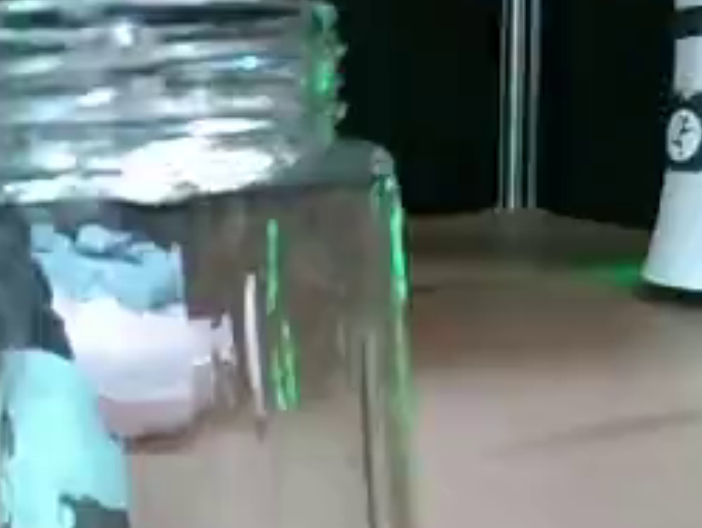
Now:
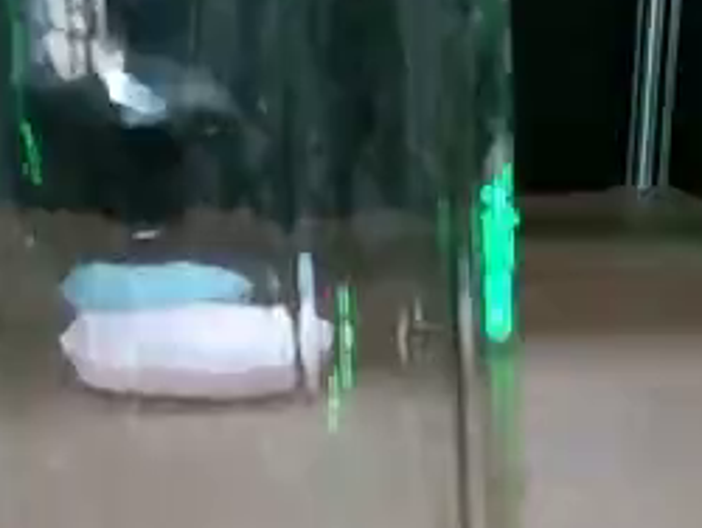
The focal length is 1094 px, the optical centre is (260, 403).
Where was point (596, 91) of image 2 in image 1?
[465, 118]
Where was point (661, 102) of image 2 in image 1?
[525, 128]
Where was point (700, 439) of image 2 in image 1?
[551, 461]
